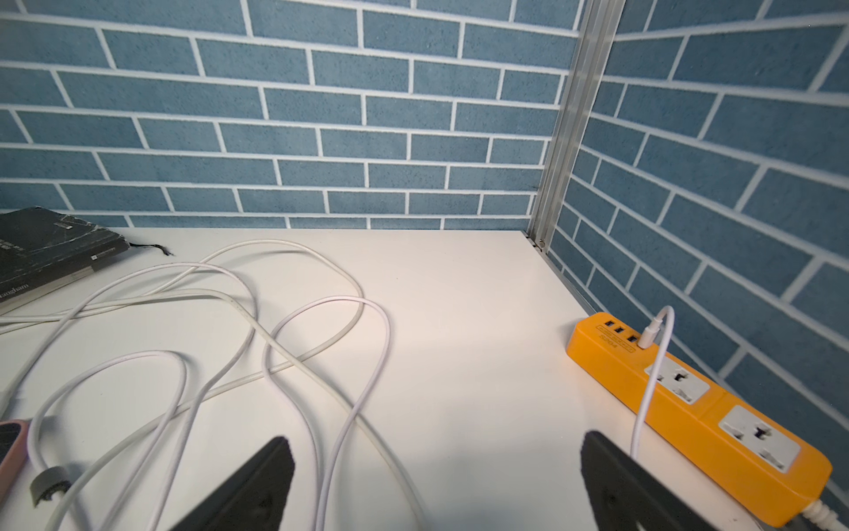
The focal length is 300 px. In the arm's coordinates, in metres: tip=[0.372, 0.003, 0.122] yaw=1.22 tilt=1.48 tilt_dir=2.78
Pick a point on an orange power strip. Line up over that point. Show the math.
Orange power strip: pixel (762, 463)
Going straight down, the gripper lands: below the picture
Error right in the picture ≈ 0.212 m
Error up in the picture ≈ 0.047 m
Picture right, in the arm's axes = (cos(yaw), sin(yaw)) = (cos(1.22), sin(1.22)) = (0.344, 0.939)
Picture up, in the arm's axes = (-sin(yaw), cos(yaw)) = (-0.939, 0.344)
Move = error right × picture right + error up × picture up = 0.212 × (0.344, 0.939) + 0.047 × (-0.939, 0.344) = (0.029, 0.215) m
Goal = tip + move = (0.372, 0.003) + (0.029, 0.215) = (0.401, 0.218) m
Distance to move = √(0.029² + 0.215²) = 0.217 m
Already lined up (within 0.02 m)? 0.217 ≥ 0.02, so no
